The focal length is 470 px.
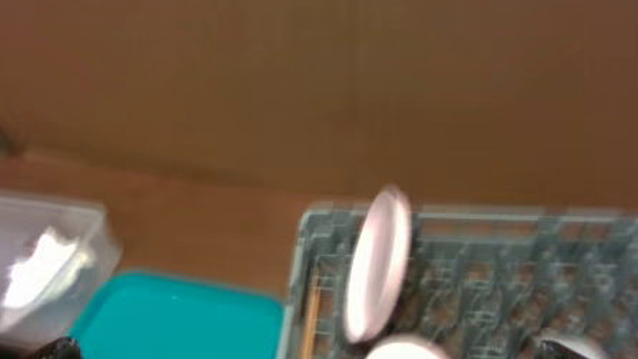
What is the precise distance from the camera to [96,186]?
90.7 centimetres

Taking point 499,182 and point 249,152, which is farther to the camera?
point 249,152

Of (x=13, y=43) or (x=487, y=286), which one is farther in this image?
(x=13, y=43)

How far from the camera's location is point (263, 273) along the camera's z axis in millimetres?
713

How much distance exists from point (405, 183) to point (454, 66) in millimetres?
223

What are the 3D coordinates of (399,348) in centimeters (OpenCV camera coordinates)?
(8.7, 18.3, 50.0)

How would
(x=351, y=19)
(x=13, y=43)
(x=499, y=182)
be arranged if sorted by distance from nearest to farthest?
(x=351, y=19) < (x=499, y=182) < (x=13, y=43)

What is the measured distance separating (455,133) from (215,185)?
448mm

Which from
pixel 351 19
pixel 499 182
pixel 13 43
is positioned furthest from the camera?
pixel 13 43

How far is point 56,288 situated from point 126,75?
1.230 feet

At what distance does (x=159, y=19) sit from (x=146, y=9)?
0.075 feet

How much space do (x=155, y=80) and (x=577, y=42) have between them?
625mm

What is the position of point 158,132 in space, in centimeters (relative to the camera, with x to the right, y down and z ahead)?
(-30.1, -8.8, 86.2)

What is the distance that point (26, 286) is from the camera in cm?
66.1

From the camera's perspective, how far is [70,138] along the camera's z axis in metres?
0.95

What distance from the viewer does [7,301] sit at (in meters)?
0.65

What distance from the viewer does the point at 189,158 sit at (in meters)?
0.89

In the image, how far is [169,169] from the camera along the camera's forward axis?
92.4 cm

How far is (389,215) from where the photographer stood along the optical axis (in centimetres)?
53.7

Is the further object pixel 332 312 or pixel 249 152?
pixel 249 152

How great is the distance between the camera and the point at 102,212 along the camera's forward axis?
68.3cm

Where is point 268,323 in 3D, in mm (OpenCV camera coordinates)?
(-71, 201, 638)

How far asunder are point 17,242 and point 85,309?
23.9cm
